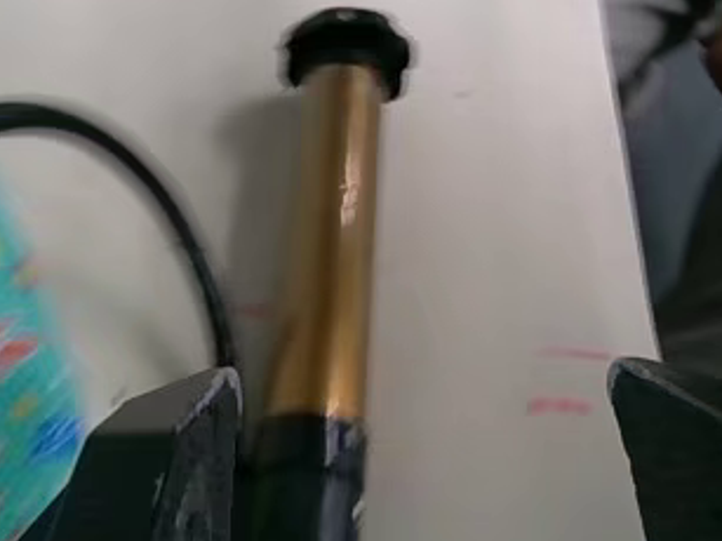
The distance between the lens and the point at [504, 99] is 0.342 metres.
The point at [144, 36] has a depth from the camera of 0.324 metres.
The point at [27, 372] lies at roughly 0.172 metres from the camera.
